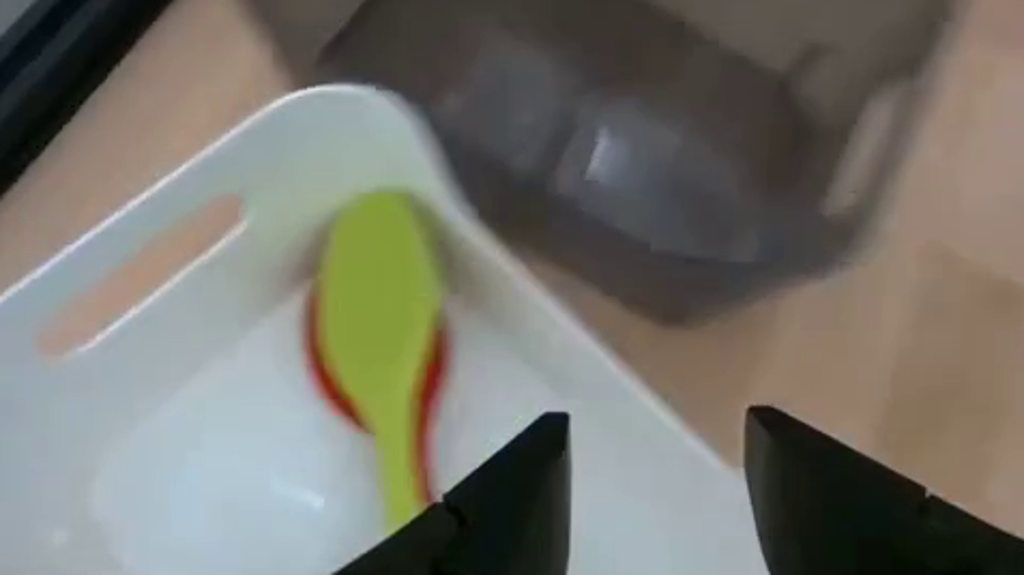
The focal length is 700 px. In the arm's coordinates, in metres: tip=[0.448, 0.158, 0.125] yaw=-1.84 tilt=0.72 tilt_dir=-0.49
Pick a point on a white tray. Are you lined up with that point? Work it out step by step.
White tray: pixel (144, 462)
Going straight down, the gripper lands at: (549, 502)
Error right in the picture ~ -0.121 m
Error up in the picture ~ 0.008 m
Picture right, in the arm's axes = (cos(yaw), sin(yaw)) = (cos(-1.84), sin(-1.84)) = (-0.266, -0.964)
Picture up, in the arm's axes = (-sin(yaw), cos(yaw)) = (0.964, -0.266)
Move = error right * picture right + error up * picture up = -0.121 * (-0.266, -0.964) + 0.008 * (0.964, -0.266) = (0.040, 0.115) m
Target = tip + move = (0.448, 0.158) + (0.040, 0.115) = (0.488, 0.273) m
Length of the move = sqrt(0.040**2 + 0.115**2) = 0.122 m
Lined up (within 0.02 m)? 0.122 >= 0.02, so no
